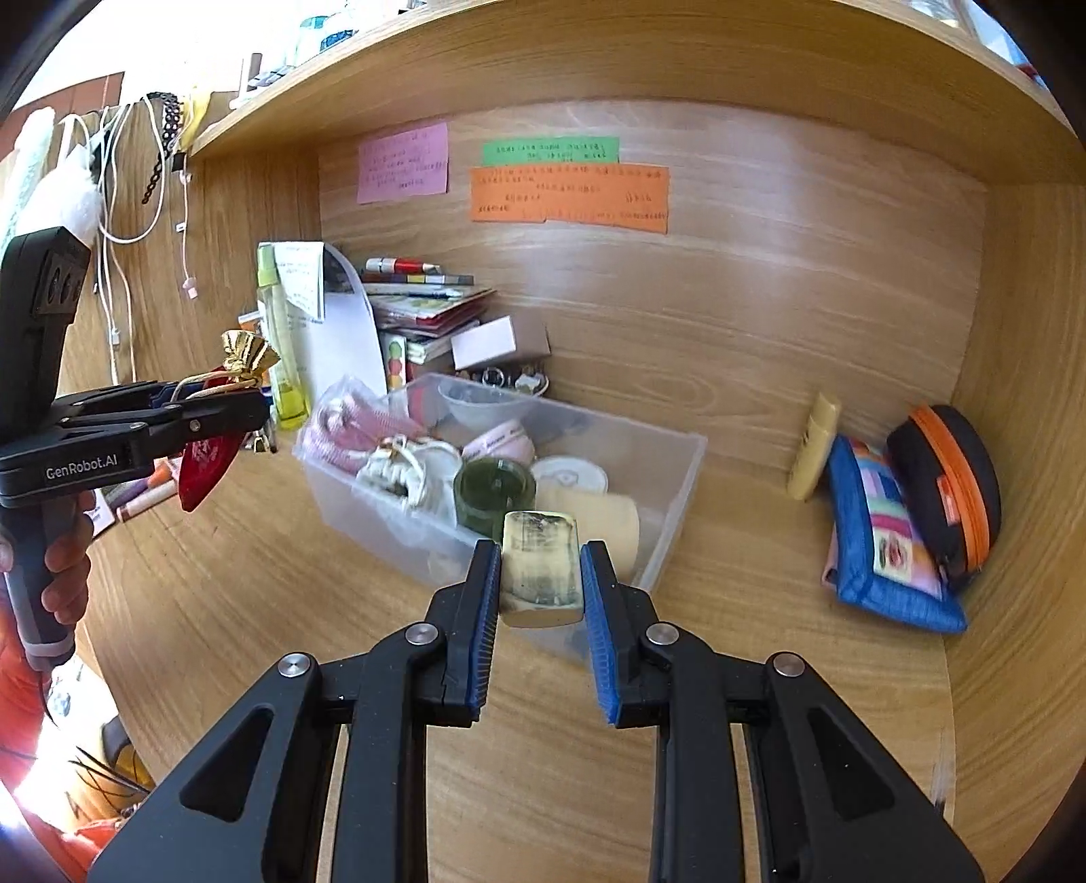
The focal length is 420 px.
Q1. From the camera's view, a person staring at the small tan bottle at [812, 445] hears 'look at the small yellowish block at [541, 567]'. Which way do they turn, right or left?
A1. left

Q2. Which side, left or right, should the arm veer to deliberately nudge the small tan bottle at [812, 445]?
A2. right

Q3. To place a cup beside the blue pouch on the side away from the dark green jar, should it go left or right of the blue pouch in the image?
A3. right

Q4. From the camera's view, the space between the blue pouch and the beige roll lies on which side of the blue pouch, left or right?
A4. left

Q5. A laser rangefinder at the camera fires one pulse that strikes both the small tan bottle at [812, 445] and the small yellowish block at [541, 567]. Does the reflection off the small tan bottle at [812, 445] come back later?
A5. yes

